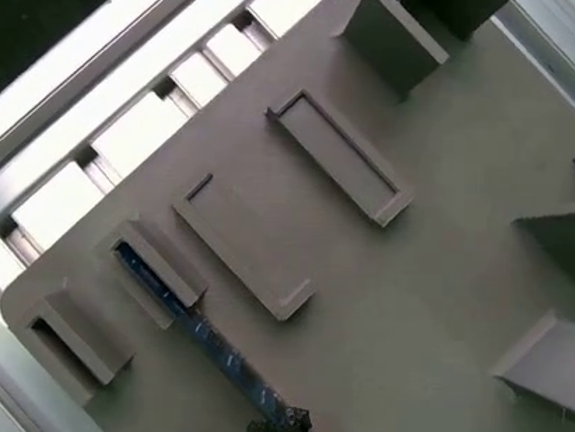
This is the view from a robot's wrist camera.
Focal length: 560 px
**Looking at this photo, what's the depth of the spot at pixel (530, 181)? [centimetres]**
About 21.2 cm

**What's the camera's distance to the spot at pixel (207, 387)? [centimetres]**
About 19.7 cm

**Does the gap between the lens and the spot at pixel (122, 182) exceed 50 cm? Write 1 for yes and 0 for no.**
0

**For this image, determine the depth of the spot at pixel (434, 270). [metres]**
About 0.207 m

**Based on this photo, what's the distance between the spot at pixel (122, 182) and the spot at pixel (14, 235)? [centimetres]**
About 4.8 cm

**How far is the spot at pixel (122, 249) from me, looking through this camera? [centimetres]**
About 17.5 cm

